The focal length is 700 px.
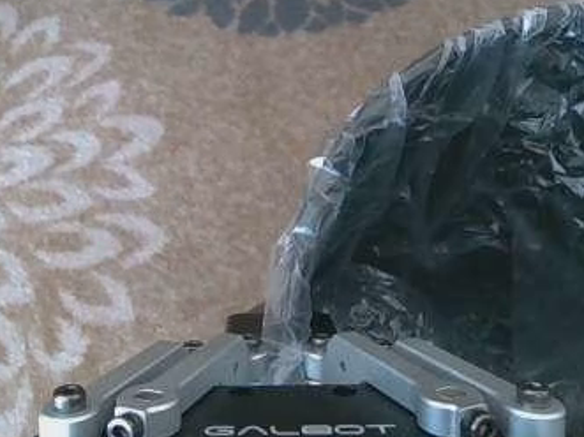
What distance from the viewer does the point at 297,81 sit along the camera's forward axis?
57.7cm

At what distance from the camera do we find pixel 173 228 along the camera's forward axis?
502 mm

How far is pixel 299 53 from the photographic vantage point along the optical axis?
593mm

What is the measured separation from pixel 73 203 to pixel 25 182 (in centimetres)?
4.2

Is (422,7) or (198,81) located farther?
(422,7)

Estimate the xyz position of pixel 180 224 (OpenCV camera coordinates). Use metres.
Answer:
(-0.081, 0.004, 0.505)

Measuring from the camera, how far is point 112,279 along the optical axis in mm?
479

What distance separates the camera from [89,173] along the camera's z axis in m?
0.519

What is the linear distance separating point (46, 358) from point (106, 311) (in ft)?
0.159

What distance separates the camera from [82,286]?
1.556 feet

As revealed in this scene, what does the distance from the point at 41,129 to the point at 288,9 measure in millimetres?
244

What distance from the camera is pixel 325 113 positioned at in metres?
0.564

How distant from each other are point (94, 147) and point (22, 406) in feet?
0.655

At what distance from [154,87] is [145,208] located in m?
0.117

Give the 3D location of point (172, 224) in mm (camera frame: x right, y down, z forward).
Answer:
(-88, 4, 504)

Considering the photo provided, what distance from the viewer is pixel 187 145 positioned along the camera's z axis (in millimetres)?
538

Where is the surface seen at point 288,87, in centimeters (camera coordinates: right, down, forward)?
(-0.3, -11.0, 57.5)

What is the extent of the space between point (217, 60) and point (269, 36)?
2.09 inches

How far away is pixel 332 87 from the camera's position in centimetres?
57.8
